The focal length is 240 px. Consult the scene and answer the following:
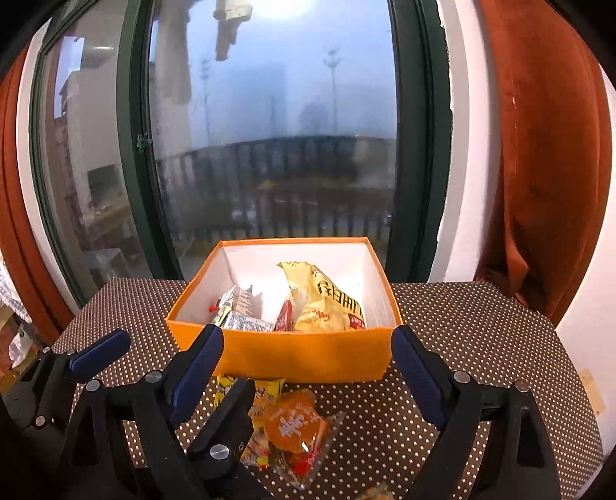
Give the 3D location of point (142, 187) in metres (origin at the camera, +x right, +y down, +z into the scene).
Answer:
(-0.485, -0.227, 0.550)

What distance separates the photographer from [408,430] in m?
0.226

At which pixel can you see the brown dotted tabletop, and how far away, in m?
(481, 338), 0.331 m

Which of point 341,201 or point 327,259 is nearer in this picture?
point 327,259

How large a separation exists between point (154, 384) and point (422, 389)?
0.328ft

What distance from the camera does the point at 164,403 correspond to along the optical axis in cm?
6.0

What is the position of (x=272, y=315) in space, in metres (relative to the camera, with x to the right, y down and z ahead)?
(-0.061, 0.094, 0.418)

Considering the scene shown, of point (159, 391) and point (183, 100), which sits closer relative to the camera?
point (159, 391)

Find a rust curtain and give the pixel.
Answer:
(550, 173)

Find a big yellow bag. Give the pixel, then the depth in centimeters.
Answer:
(323, 304), 27.9 centimeters

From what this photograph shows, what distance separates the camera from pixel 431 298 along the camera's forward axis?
441mm

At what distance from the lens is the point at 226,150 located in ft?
1.834

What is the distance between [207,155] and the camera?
56.7 cm

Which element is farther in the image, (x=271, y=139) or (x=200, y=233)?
(x=200, y=233)

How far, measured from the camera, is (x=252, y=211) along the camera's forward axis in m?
0.647

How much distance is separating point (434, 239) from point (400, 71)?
44.8 centimetres

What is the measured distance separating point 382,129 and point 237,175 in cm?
40.3

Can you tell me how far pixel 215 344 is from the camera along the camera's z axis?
0.101 metres

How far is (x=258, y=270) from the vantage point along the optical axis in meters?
0.483

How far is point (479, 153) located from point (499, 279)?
30.5 centimetres
